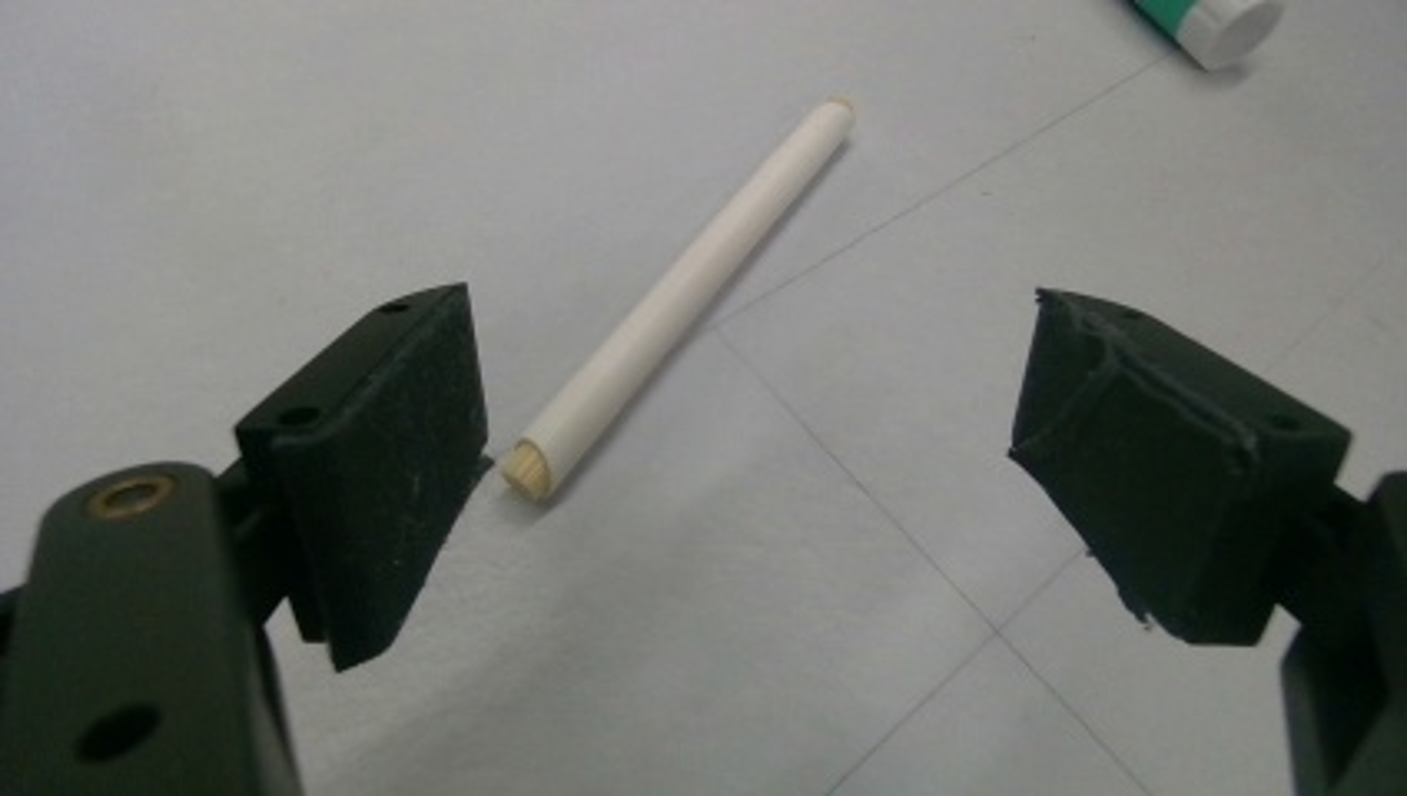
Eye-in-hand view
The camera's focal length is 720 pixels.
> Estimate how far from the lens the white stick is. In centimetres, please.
Approximately 16.9 centimetres.
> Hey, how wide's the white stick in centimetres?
Approximately 1.3 centimetres.
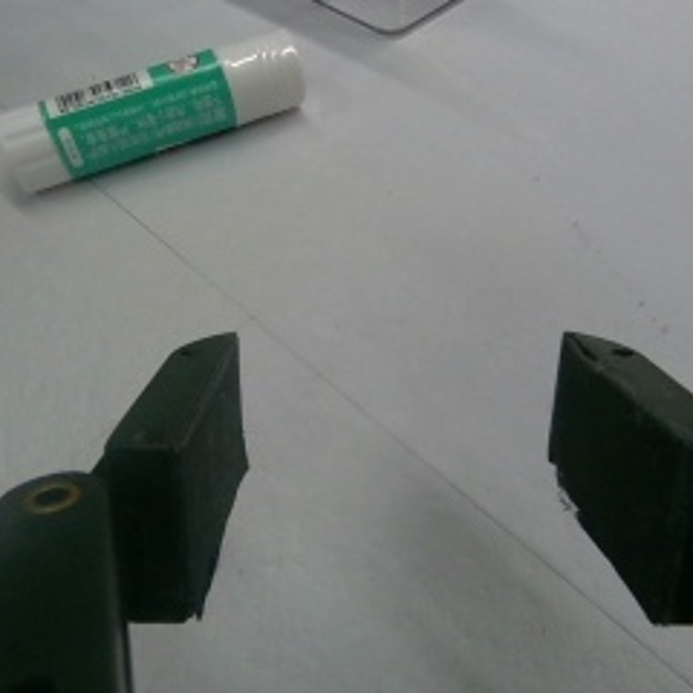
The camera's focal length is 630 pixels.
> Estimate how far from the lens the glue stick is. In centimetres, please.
Approximately 19.5 centimetres.
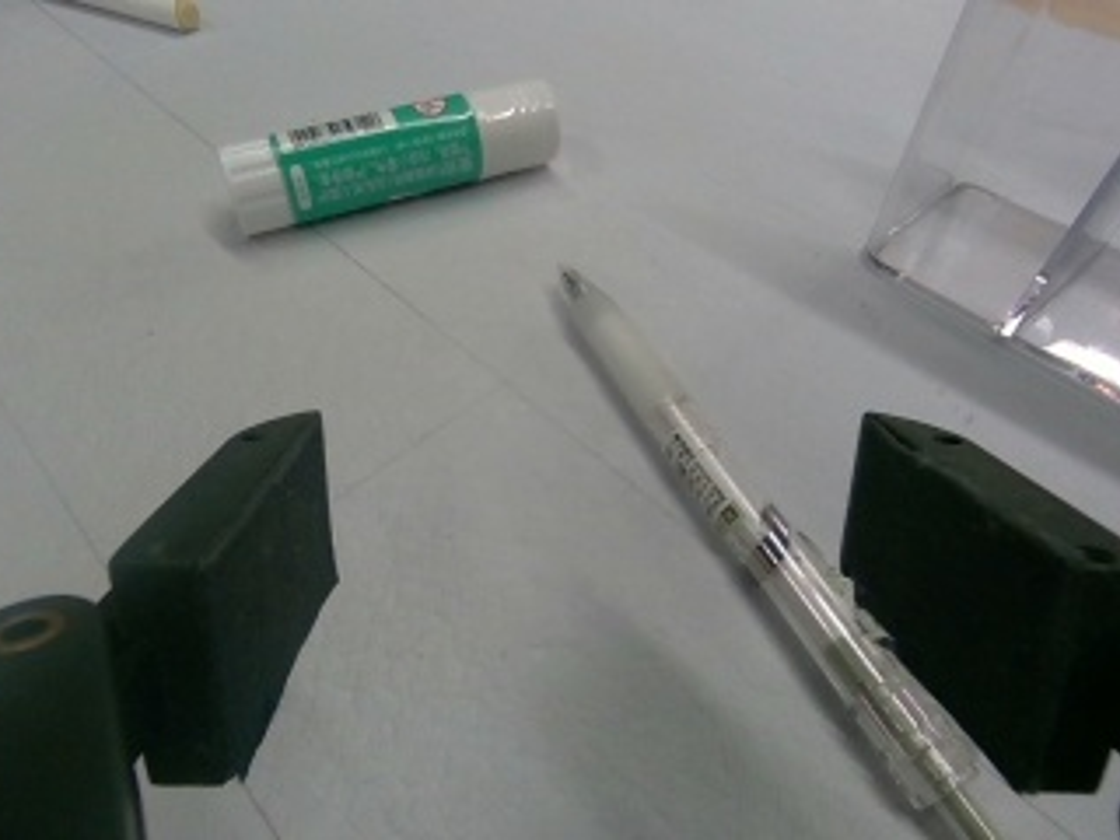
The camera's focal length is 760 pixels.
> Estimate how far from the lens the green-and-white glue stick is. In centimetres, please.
Approximately 21.1 centimetres.
